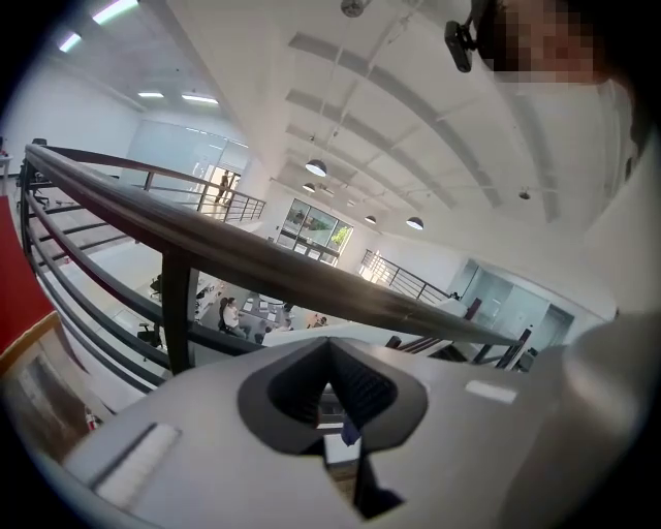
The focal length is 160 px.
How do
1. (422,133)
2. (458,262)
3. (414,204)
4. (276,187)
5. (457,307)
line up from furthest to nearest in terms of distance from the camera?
(276,187) → (414,204) → (458,262) → (457,307) → (422,133)

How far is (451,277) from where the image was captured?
367.5 centimetres

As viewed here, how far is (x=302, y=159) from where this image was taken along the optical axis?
5380mm

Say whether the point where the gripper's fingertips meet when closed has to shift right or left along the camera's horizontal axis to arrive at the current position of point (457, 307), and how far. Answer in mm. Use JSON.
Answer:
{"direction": "right", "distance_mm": 2853}

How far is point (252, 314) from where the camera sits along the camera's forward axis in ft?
12.330

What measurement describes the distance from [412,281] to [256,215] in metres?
6.497

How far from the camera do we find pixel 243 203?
12.491 ft

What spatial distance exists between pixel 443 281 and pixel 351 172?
15.152 feet

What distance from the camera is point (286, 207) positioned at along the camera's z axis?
21.834 feet

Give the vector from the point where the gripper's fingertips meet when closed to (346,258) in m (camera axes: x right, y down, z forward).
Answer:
(0.931, -0.391, 7.718)

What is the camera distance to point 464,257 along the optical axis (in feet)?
11.403

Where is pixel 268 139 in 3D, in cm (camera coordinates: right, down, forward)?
(-152.6, -321.6, 324.6)

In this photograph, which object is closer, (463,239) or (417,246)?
(463,239)

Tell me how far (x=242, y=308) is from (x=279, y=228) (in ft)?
13.657

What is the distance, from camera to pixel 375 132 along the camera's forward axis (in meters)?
2.831

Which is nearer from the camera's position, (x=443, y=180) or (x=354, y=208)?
(x=443, y=180)

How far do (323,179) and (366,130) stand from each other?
11.787ft

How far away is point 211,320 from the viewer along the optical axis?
11.617 feet

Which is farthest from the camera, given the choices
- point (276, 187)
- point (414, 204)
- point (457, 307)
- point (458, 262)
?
point (276, 187)

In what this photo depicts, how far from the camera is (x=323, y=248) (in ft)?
25.013

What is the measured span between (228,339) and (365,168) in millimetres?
5222

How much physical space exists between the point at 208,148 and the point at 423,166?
19.084 ft

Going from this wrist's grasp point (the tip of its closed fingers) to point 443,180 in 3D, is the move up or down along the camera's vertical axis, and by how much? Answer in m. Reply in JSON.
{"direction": "up", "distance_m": 2.195}

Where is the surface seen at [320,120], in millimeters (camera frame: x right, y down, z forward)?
(-170, -3490, 2976)

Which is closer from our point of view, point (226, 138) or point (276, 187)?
point (226, 138)

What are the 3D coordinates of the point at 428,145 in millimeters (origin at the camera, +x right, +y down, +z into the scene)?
(2027, -2439, 2396)

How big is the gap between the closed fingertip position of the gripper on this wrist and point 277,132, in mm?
5102
